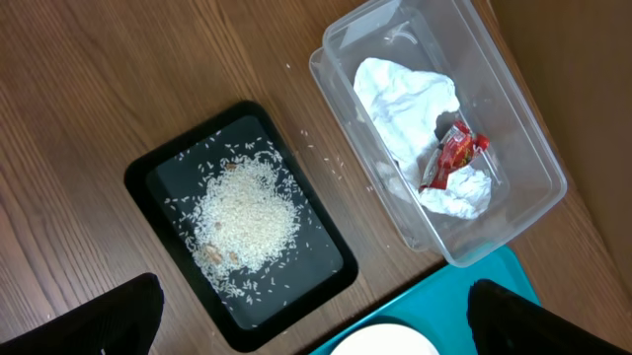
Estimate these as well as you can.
Say how far the tool tip is from the black tray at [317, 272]. In cm, please. Just the number.

35.7

